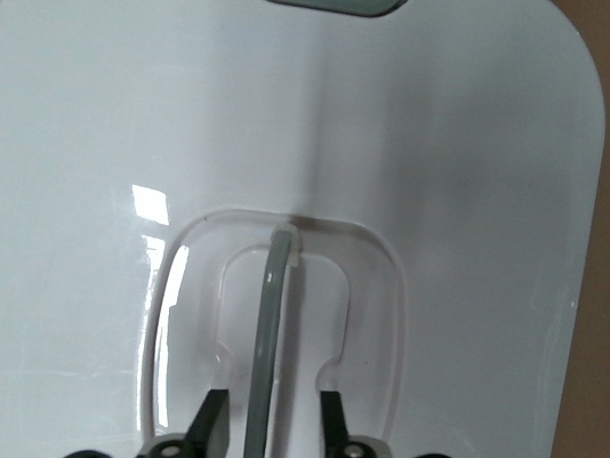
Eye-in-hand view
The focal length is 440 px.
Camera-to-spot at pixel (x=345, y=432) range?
12.8 cm.
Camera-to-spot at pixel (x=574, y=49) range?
21.1 cm.
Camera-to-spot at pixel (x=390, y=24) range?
20.3 cm.
